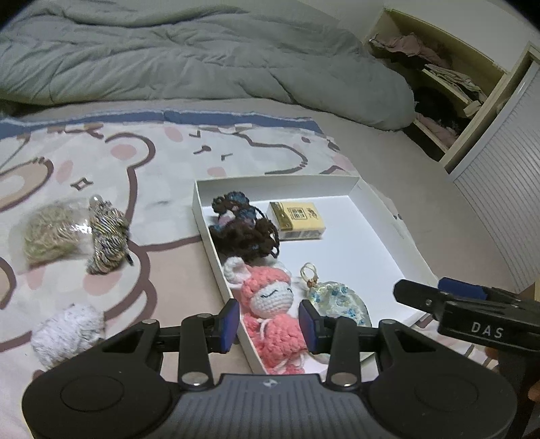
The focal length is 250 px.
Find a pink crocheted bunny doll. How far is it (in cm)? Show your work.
Position in the image: (270, 304)
Edges: (244, 324), (291, 305)
Apparent size = sqrt((291 - 244)^2 + (324 - 305)^2) = 51 px
Physical size ≈ 5.2 cm
Depth = focal length * physical size / apparent size = 250 * 5.2 / 51 = 25.5 cm
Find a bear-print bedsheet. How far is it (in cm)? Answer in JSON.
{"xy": [142, 159], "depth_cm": 34.9}
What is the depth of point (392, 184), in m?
0.63
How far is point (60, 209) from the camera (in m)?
0.23
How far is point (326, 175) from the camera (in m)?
0.41
